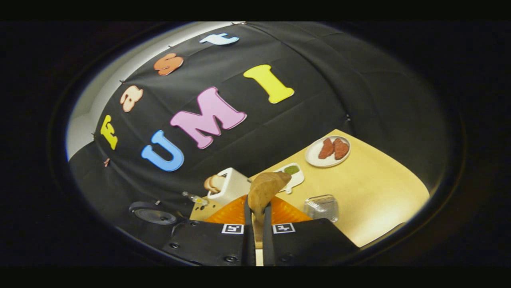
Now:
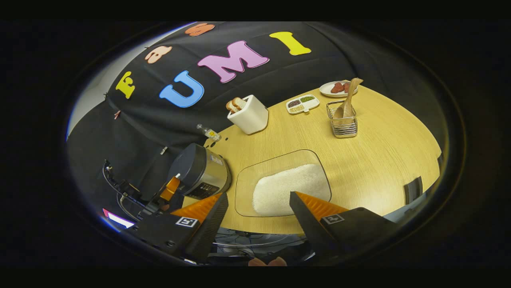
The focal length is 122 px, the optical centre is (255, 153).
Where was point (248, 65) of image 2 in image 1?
[224, 126]
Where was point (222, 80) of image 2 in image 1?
[200, 145]
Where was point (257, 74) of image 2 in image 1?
[236, 136]
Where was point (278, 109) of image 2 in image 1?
[261, 181]
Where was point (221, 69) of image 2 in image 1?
[196, 131]
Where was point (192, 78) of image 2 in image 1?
[168, 141]
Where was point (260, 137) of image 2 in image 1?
hidden
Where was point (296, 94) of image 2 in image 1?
[281, 155]
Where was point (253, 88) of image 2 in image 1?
[234, 152]
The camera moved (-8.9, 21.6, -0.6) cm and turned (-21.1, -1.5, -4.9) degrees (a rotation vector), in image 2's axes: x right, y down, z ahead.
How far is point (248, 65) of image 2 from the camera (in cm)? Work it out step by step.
Same point in image 1: (224, 126)
Lens distortion: too large to triangulate
Depth by eye ≈ 53.1 cm
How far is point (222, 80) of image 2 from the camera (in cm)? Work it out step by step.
Same point in image 1: (200, 145)
Lens distortion: too large to triangulate
Depth by eye ≈ 61.1 cm
